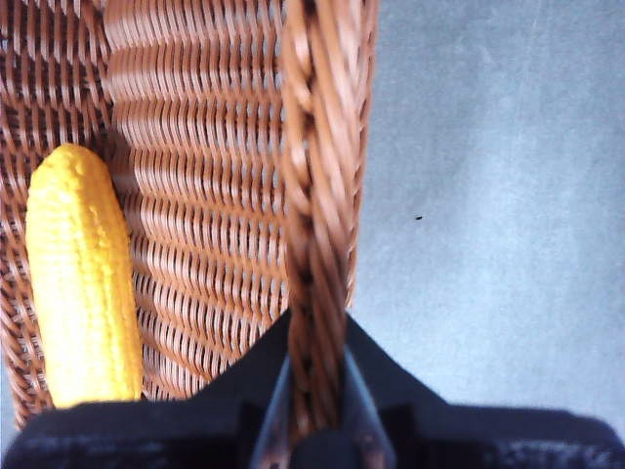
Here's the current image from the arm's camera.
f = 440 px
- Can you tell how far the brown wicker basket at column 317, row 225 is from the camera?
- 9.5cm, roughly.
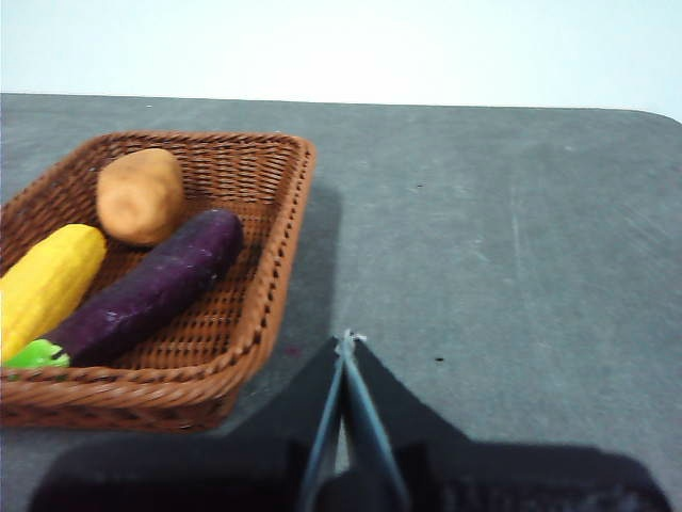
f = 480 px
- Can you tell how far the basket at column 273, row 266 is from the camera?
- 25.8cm, roughly.
